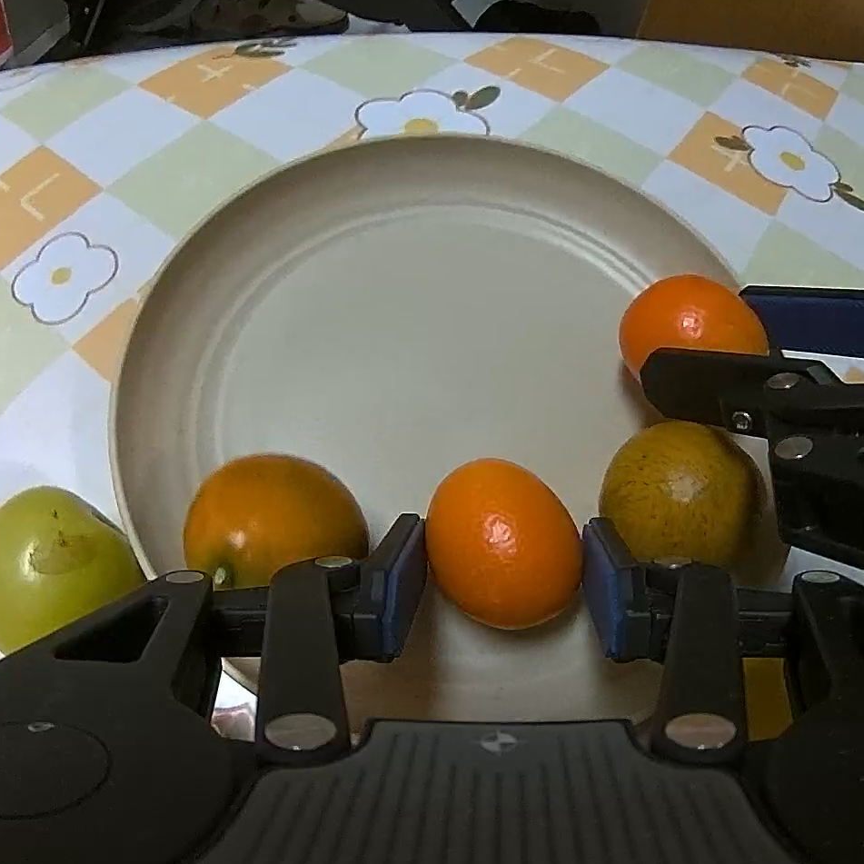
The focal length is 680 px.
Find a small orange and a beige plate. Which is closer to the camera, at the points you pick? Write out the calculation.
Small orange: pixel (502, 543), depth ≈ 14.1 cm
Beige plate: pixel (352, 266), depth ≈ 21.9 cm
Depths: 14.1 < 21.9
Closer to the camera: small orange
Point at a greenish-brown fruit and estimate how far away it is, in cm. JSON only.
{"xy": [680, 489], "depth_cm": 15.6}
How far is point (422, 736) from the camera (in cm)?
6.1
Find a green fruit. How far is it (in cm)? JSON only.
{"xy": [48, 561], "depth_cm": 12.3}
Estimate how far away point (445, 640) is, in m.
0.167
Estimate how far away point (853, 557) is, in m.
0.106
